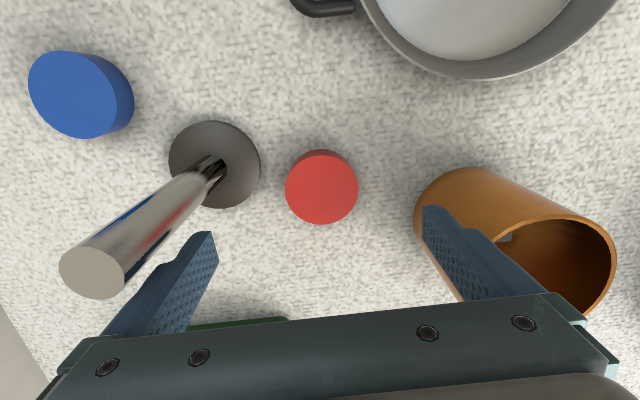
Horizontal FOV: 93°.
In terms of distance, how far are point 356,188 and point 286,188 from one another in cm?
5.3

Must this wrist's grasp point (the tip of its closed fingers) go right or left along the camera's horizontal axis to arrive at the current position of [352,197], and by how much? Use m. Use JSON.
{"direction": "right", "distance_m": 0.026}

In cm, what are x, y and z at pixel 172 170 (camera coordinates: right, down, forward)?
(-11.4, -2.3, 23.5)

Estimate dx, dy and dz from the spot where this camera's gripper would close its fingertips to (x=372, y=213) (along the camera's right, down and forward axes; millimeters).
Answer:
(46, -7, 99)

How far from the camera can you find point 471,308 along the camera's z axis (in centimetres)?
7.1

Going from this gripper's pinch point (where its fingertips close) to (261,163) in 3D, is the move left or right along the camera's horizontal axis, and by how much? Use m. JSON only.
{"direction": "left", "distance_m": 0.046}

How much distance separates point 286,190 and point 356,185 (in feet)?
0.17

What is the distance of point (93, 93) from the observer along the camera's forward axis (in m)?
0.20

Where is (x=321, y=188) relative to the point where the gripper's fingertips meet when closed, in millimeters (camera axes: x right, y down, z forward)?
(2, -27, 66)

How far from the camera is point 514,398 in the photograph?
51mm

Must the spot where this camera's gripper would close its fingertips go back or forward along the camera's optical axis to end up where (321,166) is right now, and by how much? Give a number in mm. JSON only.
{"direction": "forward", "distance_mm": 60}

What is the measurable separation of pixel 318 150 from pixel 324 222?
0.186 feet

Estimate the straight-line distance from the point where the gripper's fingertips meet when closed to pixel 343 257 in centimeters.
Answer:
12.1

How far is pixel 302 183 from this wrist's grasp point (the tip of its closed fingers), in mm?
72

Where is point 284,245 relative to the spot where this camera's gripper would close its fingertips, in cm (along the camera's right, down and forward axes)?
(-3.1, 2.2, 10.8)

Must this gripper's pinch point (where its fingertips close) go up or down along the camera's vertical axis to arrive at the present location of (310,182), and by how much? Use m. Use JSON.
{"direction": "up", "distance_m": 0.032}

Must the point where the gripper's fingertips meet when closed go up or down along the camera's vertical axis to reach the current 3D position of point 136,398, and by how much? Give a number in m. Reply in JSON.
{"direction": "down", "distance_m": 0.021}

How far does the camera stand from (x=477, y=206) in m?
0.19

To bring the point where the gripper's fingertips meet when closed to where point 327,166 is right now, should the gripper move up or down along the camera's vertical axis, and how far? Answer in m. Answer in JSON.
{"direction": "up", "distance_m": 0.043}

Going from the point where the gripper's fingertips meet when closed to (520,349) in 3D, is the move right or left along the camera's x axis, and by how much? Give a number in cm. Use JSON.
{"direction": "right", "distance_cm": 4.1}
